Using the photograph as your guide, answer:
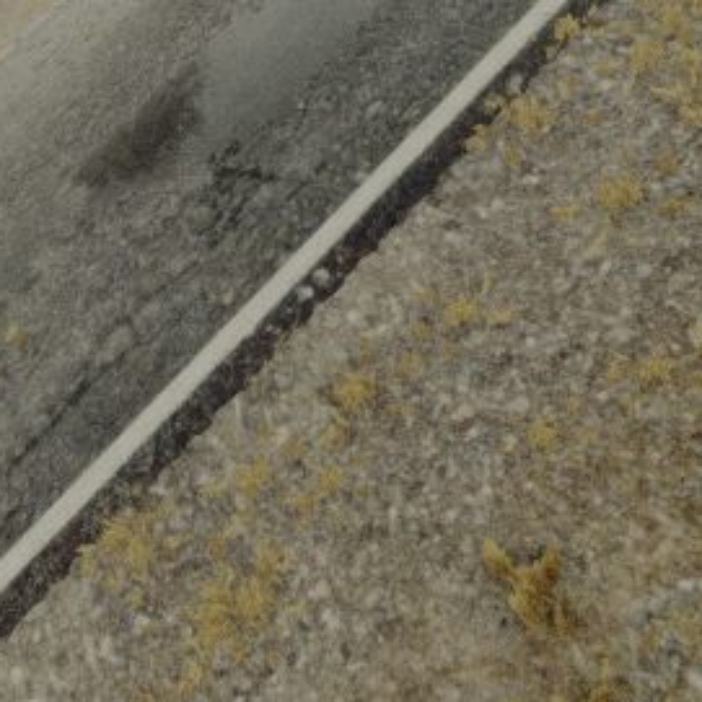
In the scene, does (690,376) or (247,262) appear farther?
(247,262)

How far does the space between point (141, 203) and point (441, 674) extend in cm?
376

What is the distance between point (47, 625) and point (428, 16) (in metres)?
4.36

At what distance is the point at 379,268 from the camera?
15.5 ft

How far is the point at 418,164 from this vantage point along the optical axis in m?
4.87

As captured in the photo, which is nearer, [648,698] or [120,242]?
[648,698]

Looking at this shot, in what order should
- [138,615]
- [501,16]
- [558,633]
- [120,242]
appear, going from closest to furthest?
[558,633] → [138,615] → [501,16] → [120,242]

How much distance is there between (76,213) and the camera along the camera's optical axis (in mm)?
6243

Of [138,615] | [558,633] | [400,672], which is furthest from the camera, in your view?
[138,615]

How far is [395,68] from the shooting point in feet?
17.6

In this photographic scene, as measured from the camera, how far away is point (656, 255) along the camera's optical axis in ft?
13.1

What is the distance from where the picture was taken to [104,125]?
6843 millimetres

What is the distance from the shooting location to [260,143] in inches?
221

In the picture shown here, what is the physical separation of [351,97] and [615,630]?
3478mm

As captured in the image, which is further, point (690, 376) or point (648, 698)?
point (690, 376)

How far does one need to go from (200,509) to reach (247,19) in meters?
4.22

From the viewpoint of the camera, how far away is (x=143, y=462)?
4.69 metres

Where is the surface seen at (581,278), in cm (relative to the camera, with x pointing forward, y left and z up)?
(412, -107, 38)

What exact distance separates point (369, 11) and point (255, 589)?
403 cm

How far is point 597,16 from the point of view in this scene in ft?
16.2

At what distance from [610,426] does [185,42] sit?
5.12 metres

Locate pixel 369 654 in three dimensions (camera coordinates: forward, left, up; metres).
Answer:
(3.70, -0.04, -1.15)

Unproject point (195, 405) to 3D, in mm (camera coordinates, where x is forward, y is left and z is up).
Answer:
(4722, 881, -275)
